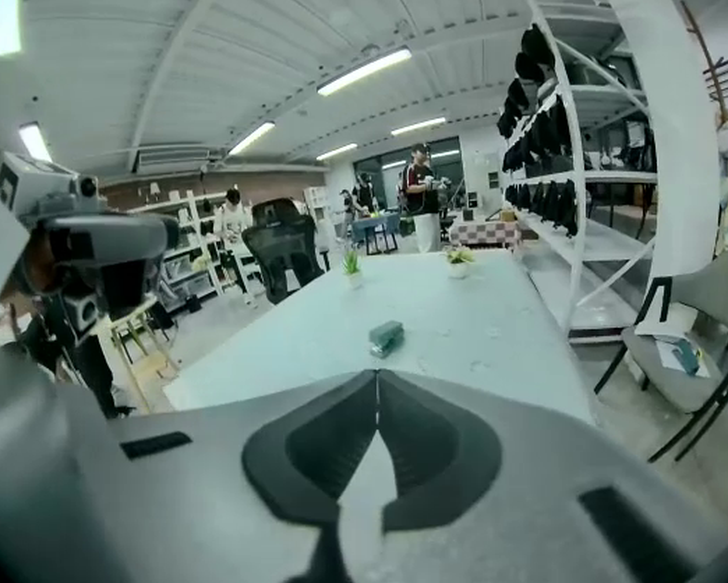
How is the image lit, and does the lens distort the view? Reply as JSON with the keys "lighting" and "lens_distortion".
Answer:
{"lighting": "bright overhead strip lights", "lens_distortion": "strong wide-angle curvature"}
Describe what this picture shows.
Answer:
A wide-angle view over a gripper's dark jaws shows a pale table with two small potted plants and a small green object on it, in a busy workshop-like room with shelves, chairs and several people in the background.
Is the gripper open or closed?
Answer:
Closed, with its tips together
Please tell me whether the stapler located at (x=387, y=335) or the spot at pixel (x=251, y=103) is farther from the camera. Answer in a sentence.
Answer:
It's the spot at pixel (x=251, y=103).
